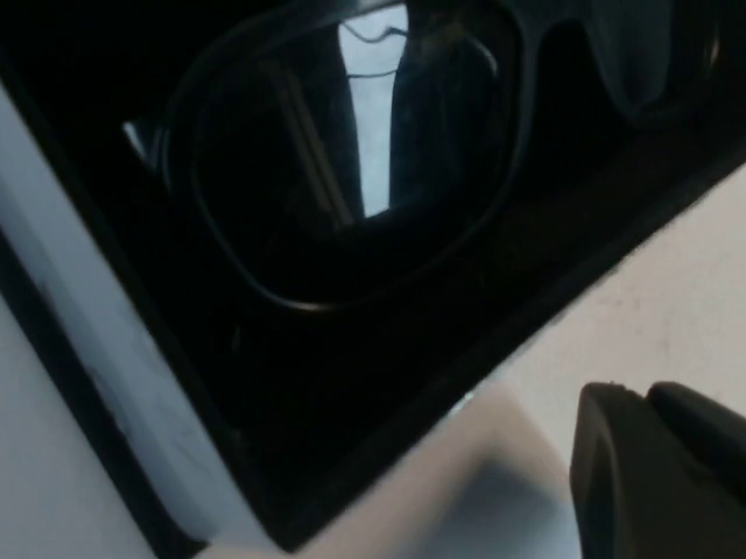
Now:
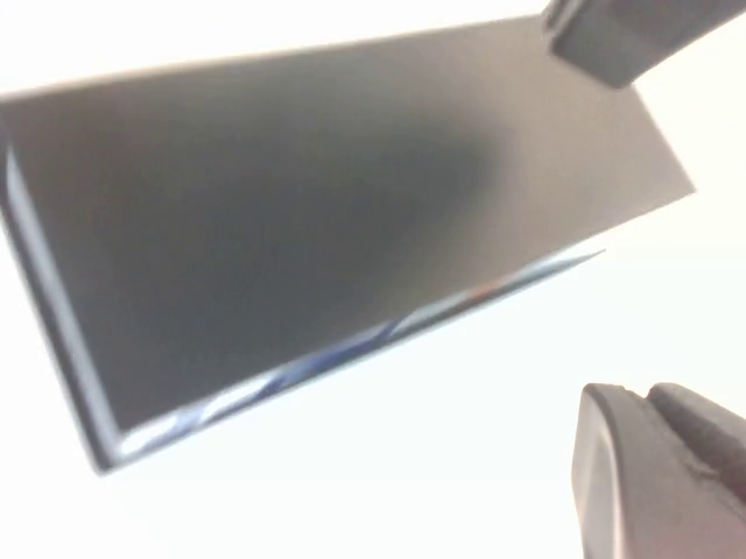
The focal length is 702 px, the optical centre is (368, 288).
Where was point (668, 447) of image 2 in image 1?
on the gripper
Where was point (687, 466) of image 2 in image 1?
on the gripper
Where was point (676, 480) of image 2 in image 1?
on the gripper
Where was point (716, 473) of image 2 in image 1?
on the gripper
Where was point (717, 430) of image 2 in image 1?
on the gripper
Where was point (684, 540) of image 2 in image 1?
on the gripper
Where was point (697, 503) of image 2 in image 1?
on the gripper
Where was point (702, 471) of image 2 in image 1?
on the gripper
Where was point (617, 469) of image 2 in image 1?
on the gripper
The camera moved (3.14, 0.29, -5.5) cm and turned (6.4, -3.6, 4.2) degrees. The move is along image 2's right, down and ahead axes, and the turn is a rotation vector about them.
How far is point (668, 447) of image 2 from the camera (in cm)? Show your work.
In image 1: it moves with the camera, so can't triangulate
Estimated depth ≈ 8.3 cm
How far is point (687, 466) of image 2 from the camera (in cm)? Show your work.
In image 1: it moves with the camera, so can't triangulate
Estimated depth ≈ 7.8 cm
